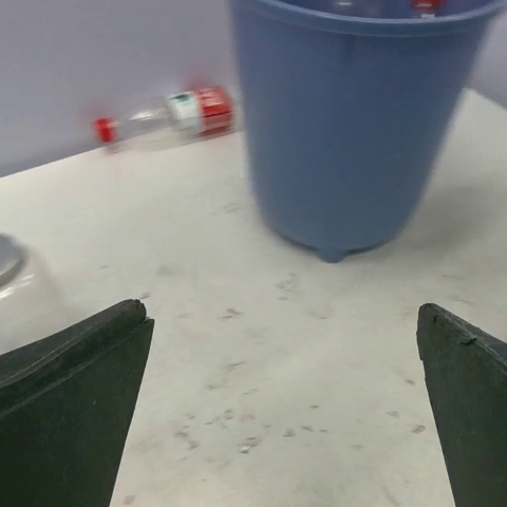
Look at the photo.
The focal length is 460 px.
Question: Does the jar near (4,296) lie within pixel columns width / 2 to width?
Answer: No

Question: Which direction, right or left, do you sweep the jar to get it farther from the gripper, as the camera sees it?
Answer: Left

